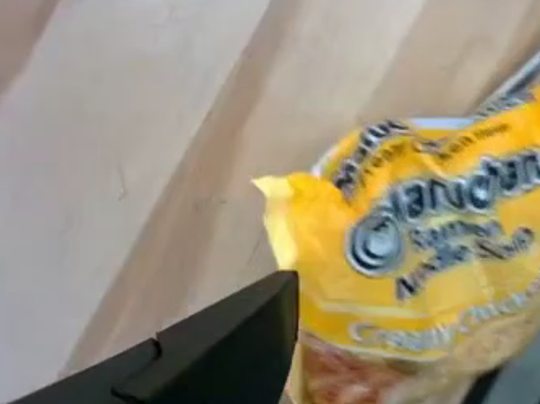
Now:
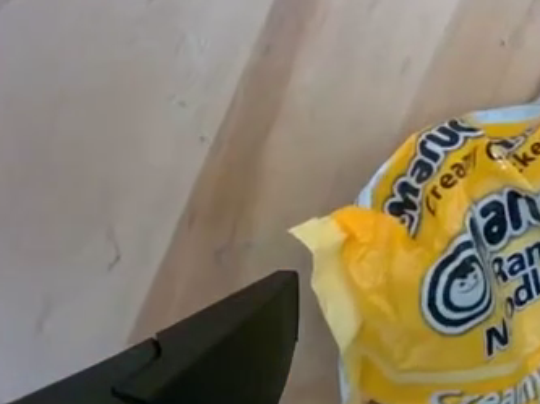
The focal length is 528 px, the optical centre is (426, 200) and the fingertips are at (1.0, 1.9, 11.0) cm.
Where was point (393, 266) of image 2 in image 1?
[327, 218]
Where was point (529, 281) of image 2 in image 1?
[442, 252]
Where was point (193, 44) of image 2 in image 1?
[198, 46]
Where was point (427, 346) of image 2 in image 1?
[348, 281]
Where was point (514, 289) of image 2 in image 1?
[429, 257]
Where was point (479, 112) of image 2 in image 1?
[417, 119]
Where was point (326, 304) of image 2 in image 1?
[273, 236]
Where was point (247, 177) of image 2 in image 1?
[228, 148]
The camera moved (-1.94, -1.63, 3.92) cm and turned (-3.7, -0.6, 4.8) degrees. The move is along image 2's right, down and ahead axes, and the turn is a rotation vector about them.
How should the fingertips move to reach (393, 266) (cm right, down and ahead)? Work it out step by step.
Same point in image 1: (327, 218)
Lens distortion: small
With the camera's turn undone = (327, 218) rotated by (3.7, 0.6, -4.8) degrees = (333, 192)
Parallax in y = 192 - 266 = -74 px
Pixels from centre = 192 - 200 = -8 px
Depth = (focal length * move down - pixels from centre * move ahead) / parallax = (528 * (-1.63) - (-8) * 3.92) / (-74) = (-860.64 - (-31.36)) / (-74) = -829.28 / (-74) = 11.2 cm
Right of the camera = (x - centre x) * depth / focal length = (393 - 426) * 11.2 / 528 = -0.7 cm
Down from the camera = (y - centre y) * depth / focal length = (266 - 200) * 11.2 / 528 = 1.4 cm
From the fingertips = (right, down, depth) - fingertips = (-0.7, 1.4, 11.2) - (1.0, 1.9, 11.0) = (-1.7, -0.5, 0.2) cm
Is that point where the fingertips would close? yes
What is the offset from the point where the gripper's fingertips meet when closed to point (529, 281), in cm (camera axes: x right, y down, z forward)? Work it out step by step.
Same point in image 1: (442, 252)
Lens distortion: small
With the camera's turn undone = (442, 252) rotated by (3.7, 0.6, -4.8) degrees = (450, 216)
Parallax in x = 450 - 529 = -79 px
Pixels from centre = 450 - 426 = 24 px
Depth = (focal length * move right - pixels from centre * move ahead) / parallax = (528 * (-1.94) - 24 * 3.92) / (-79) = (-1024.32 - 94.08) / (-79) = -1118.4 / (-79) = 14.2 cm
Right of the camera = (x - centre x) * depth / focal length = (529 - 426) * 14.2 / 528 = 2.8 cm
Down from the camera = (y - centre y) * depth / focal length = (281 - 200) * 14.2 / 528 = 2.2 cm
From the fingertips = (right, down, depth) - fingertips = (2.8, 2.2, 14.2) - (1.0, 1.9, 11.0) = (1.8, 0.3, 3.2) cm
Is that point where the fingertips would close? no
